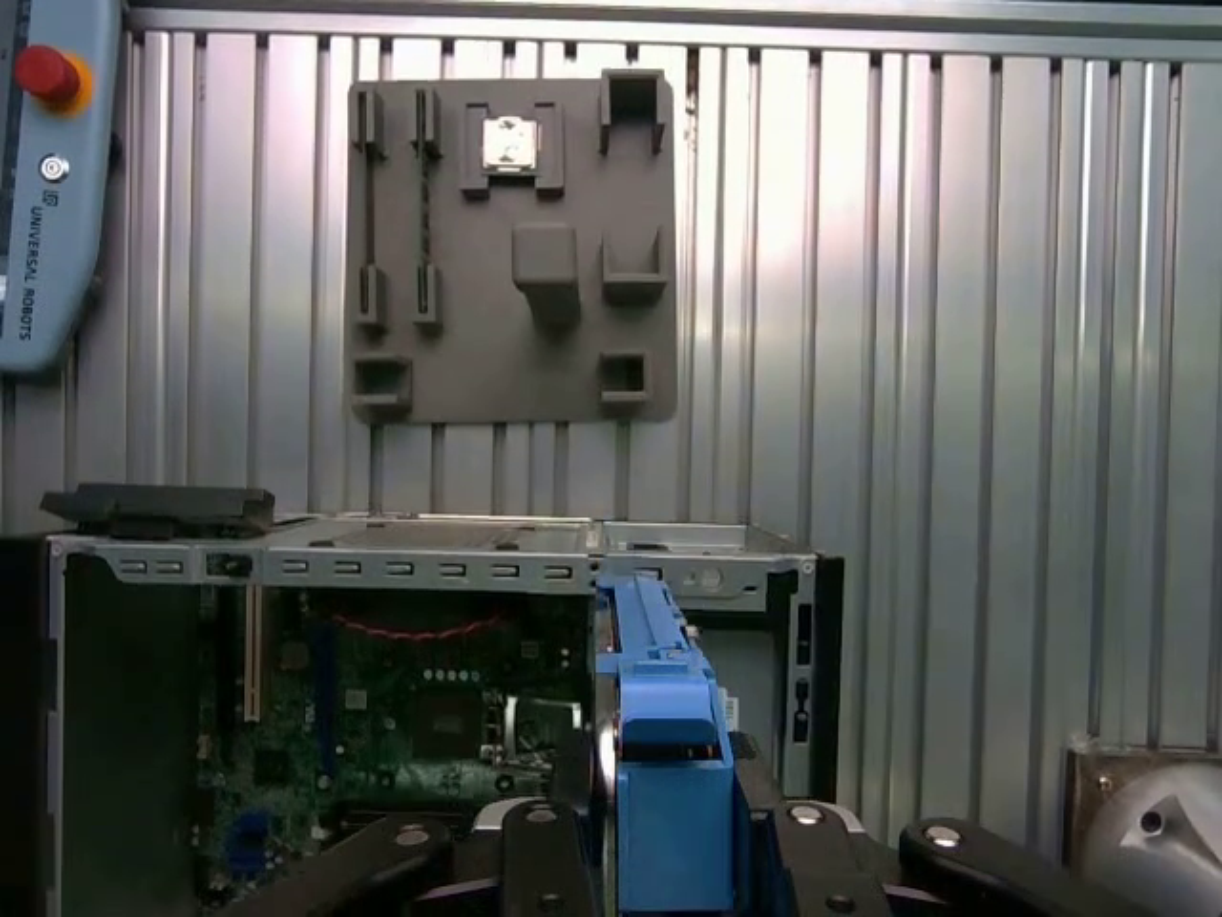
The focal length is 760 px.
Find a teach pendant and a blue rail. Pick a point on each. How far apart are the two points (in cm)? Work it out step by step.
Teach pendant: at (48, 170), depth ≈ 44.6 cm
Blue rail: at (659, 736), depth ≈ 13.7 cm
Difference in the image plane ≈ 41.3 cm
Depth difference = 44.6 − 13.7 = 30.9 cm
Straight-line distance = √(difference in the image plane² + depth difference²) = √(41.3² + 30.9²) = 51.6 cm
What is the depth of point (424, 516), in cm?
47.4
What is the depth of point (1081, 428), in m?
0.496
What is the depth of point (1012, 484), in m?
0.495
